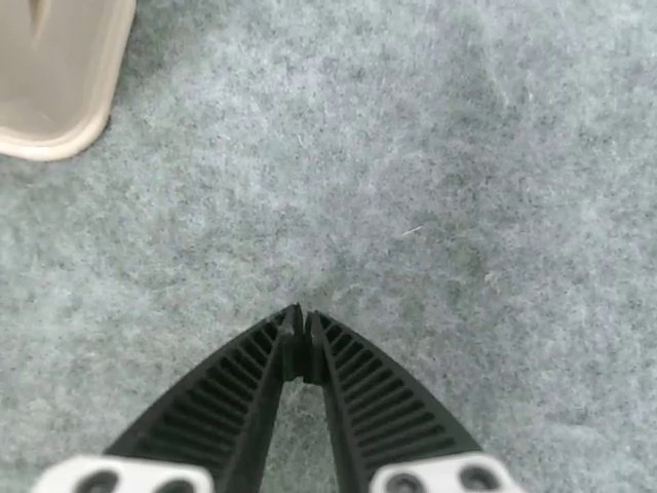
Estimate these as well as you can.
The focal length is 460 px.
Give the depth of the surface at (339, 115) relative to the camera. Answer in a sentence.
By my estimate, the surface at (339, 115) is 0.161 meters from the camera.

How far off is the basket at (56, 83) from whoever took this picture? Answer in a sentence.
Seen from the camera, the basket at (56, 83) lies at a depth of 0.126 meters.

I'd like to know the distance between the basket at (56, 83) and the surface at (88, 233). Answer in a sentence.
The 3D distance between the basket at (56, 83) and the surface at (88, 233) comes to 0.043 meters.

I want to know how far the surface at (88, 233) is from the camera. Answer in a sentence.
The depth of the surface at (88, 233) is 0.142 meters.

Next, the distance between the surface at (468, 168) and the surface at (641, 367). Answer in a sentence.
In the real scene, the surface at (468, 168) and the surface at (641, 367) are separated by 0.095 meters, point to point.

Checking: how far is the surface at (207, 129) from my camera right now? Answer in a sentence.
From the lens, the surface at (207, 129) is about 0.152 meters away.

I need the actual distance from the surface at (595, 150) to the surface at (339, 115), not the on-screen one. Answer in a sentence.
The estimated distance from the surface at (339, 115) to the surface at (595, 150) is 0.098 meters.

